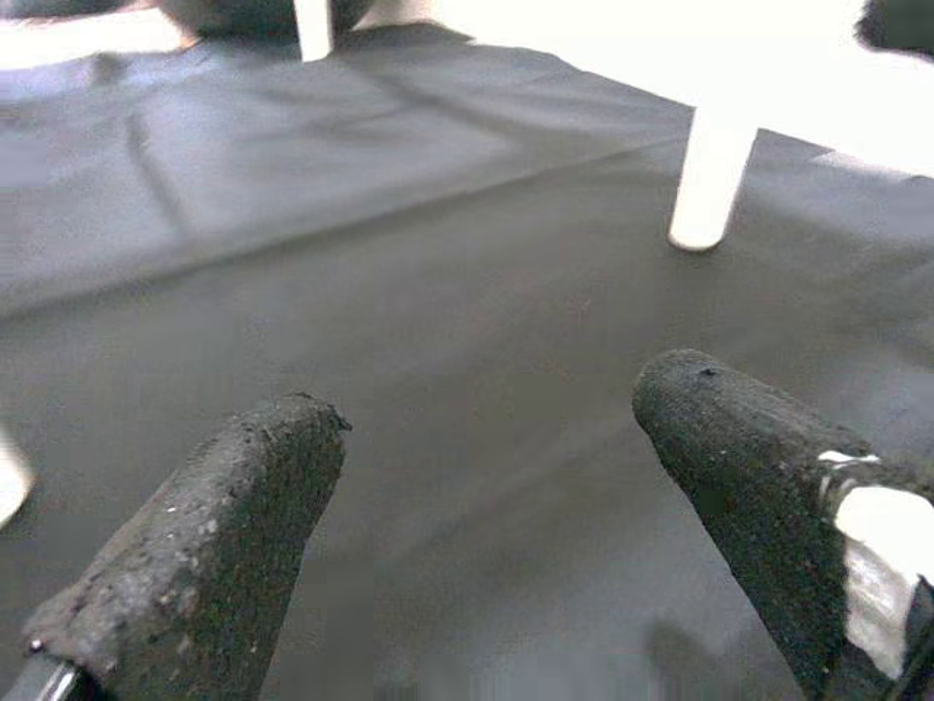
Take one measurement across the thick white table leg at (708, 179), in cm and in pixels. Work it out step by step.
Physical span ~ 2.9 cm
Opposite edges: (682, 174), (738, 186)
Span in the image = sqrt((738 - 682)**2 + (186 - 174)**2) = 57 px
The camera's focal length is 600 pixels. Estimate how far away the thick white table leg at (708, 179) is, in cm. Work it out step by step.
Distance = focal length * physical span / span in the image = 600 * 2.9 / 57 = 30.5 cm
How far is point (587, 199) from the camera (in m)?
0.38
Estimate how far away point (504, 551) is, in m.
0.18
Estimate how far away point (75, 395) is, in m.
0.23
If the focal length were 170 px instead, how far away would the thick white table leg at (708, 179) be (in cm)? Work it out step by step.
Distance = focal length * physical span / span in the image = 170 * 2.9 / 57 = 8.6 cm
